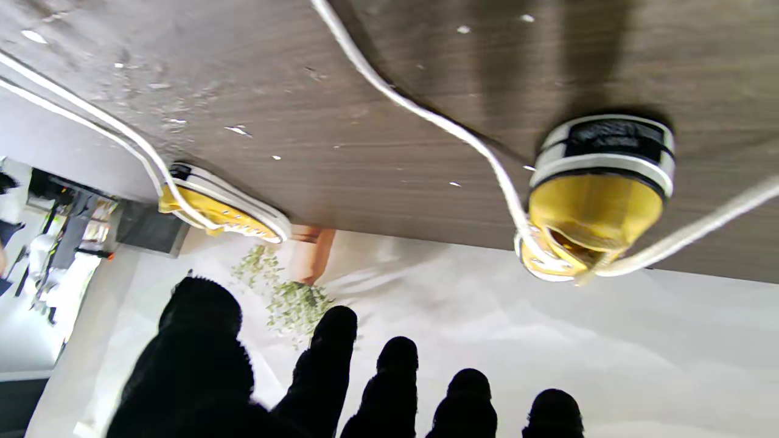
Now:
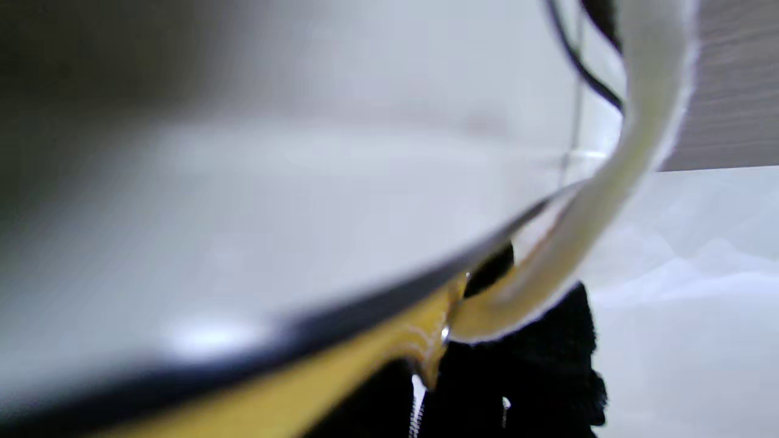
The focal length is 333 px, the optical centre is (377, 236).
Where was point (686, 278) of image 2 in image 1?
[494, 314]
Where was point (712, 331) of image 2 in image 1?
[505, 354]
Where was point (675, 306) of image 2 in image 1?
[486, 334]
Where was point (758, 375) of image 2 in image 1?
[529, 389]
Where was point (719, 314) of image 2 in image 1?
[510, 342]
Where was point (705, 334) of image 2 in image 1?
[501, 356]
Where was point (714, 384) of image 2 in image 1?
[504, 396]
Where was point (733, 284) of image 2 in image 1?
[519, 321]
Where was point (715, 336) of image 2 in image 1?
[507, 358]
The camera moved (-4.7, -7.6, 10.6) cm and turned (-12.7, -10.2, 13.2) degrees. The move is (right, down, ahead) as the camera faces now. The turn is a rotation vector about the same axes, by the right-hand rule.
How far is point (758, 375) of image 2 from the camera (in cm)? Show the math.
In image 1: (529, 389)
Lens distortion: too large to triangulate
Estimated depth: about 27.7 cm
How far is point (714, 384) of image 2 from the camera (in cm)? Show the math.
In image 1: (504, 396)
Lens distortion: too large to triangulate
Estimated depth: about 29.6 cm
